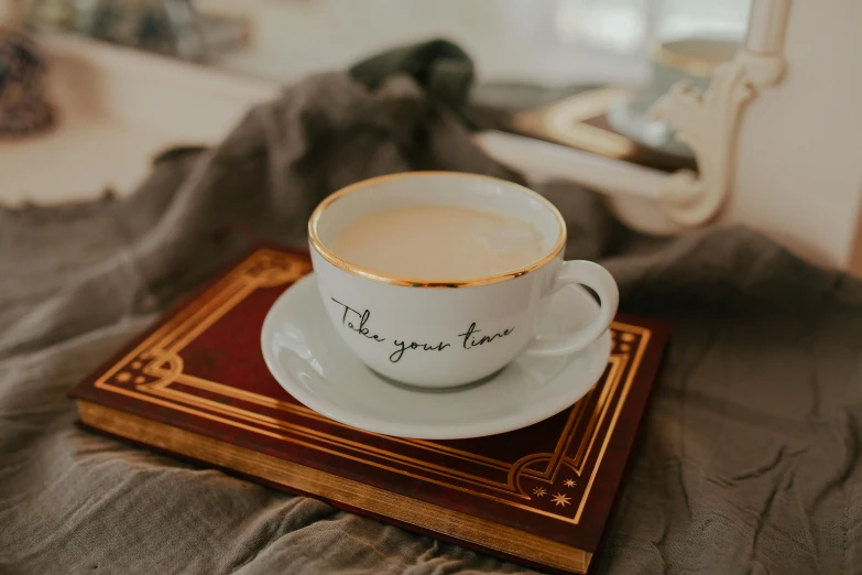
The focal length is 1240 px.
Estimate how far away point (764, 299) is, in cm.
60.2
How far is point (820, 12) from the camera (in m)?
0.57
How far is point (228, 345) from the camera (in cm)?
56.7
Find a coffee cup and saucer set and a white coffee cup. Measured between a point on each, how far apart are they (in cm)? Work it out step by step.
Coffee cup and saucer set: pixel (439, 311), depth ~ 48.1 cm
White coffee cup: pixel (449, 306), depth ~ 48.0 cm
Difference across the image ~ 0.4 cm
Depth difference = 48.1 - 48.0 = 0.1 cm
Distance = sqrt(difference across the image**2 + depth difference**2) = sqrt(0.4**2 + 0.1**2) = 0.4 cm
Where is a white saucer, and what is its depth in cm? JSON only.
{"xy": [416, 407], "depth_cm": 50.3}
